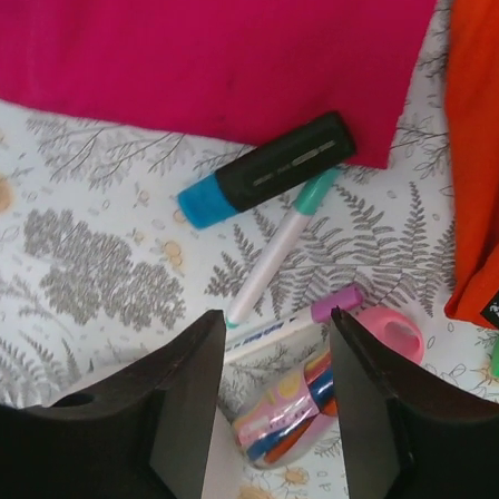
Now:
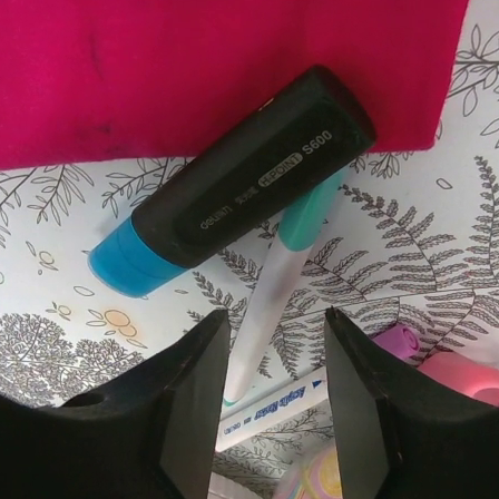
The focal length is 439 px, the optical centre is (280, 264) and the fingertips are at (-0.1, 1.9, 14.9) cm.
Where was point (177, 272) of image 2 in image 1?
[232, 213]
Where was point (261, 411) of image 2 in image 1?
[248, 338]
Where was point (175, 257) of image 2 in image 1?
[234, 202]
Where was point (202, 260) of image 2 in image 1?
[247, 206]
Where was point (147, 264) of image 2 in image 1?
[215, 204]
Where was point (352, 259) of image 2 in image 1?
[332, 233]
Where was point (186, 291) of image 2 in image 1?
[225, 236]
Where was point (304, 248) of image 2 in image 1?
[308, 215]
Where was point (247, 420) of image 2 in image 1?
[237, 345]
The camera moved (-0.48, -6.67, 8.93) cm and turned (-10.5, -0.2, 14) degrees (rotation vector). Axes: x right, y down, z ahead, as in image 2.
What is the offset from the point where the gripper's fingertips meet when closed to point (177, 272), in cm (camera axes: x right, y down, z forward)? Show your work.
Same point in image 1: (232, 213)
Lens distortion: small
Without the rotation = (232, 213) rotated by (10.5, 0.2, -14) degrees = (210, 143)
Parallax in y = 143 - 272 = -129 px
Pixels from centre = 143 - 264 = -121 px
Depth = (focal length * move down - pixels from centre * move ahead) / parallax = (439 * (-6.67) - (-121) * 8.93) / (-129) = (-2928.13 - (-1080.53)) / (-129) = -1847.6 / (-129) = 14.3 cm
Right of the camera = (x - centre x) * depth / focal length = (177 - 280) * 14.3 / 439 = -3.4 cm
Down from the camera = (y - centre y) * depth / focal length = (272 - 264) * 14.3 / 439 = 0.3 cm
From the fingertips = (right, down, depth) - fingertips = (-3.4, 0.3, 14.3) - (-0.1, 1.9, 14.9) = (-3.3, -1.6, -0.6) cm
Is that point where the fingertips would close? maybe
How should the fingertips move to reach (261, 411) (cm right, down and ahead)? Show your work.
Same point in image 1: (248, 338)
Lens distortion: small
Without the rotation = (248, 338) rotated by (10.5, 0.2, -14) degrees = (259, 263)
Parallax in y = 263 - 411 = -148 px
Pixels from centre = 263 - 264 = -1 px
Depth = (focal length * move down - pixels from centre * move ahead) / parallax = (439 * (-6.67) - (-1) * 8.93) / (-148) = (-2928.13 - (-8.93)) / (-148) = -2919.2 / (-148) = 19.7 cm
Right of the camera = (x - centre x) * depth / focal length = (261 - 280) * 19.7 / 439 = -0.9 cm
Down from the camera = (y - centre y) * depth / focal length = (411 - 264) * 19.7 / 439 = 6.6 cm
From the fingertips = (right, down, depth) - fingertips = (-0.9, 6.6, 19.7) - (-0.1, 1.9, 14.9) = (-0.8, 4.7, 4.8) cm
Is that point where the fingertips would close? no
